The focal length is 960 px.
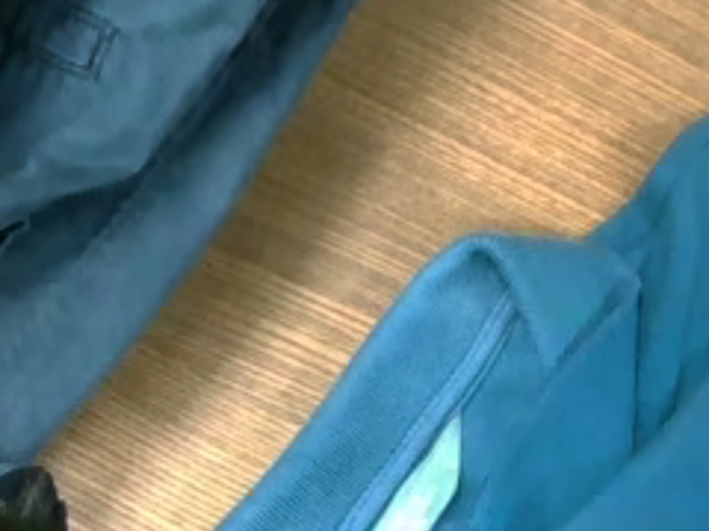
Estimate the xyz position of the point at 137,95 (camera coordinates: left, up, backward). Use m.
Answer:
(0.048, 0.039, -0.230)

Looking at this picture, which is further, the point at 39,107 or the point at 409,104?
the point at 409,104

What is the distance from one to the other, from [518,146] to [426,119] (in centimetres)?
3.3

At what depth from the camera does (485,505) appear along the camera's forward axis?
0.979ft

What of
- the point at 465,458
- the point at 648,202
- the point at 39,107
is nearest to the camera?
the point at 39,107

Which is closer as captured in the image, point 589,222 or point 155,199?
point 155,199

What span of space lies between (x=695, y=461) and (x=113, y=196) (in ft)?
0.650

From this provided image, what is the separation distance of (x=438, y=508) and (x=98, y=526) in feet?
0.315

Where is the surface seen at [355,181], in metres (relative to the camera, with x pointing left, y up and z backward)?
(-0.001, 0.028, -0.322)

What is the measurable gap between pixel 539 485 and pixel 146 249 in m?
0.140

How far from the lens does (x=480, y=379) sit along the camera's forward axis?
0.303m

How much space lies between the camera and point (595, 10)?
1.131 feet

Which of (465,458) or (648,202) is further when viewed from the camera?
(648,202)

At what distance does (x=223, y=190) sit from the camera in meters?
0.250

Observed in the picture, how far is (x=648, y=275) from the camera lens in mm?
317

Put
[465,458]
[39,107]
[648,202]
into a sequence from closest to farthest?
[39,107]
[465,458]
[648,202]

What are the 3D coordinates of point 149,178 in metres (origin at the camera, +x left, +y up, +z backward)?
(0.048, 0.022, -0.244)

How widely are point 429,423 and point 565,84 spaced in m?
0.131

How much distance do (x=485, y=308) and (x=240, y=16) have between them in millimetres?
124

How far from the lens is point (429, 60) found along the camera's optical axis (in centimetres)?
33.3

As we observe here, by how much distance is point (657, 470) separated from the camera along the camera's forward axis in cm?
30.4

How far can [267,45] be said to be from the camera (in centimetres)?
25.0

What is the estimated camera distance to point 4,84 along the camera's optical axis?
0.236 metres
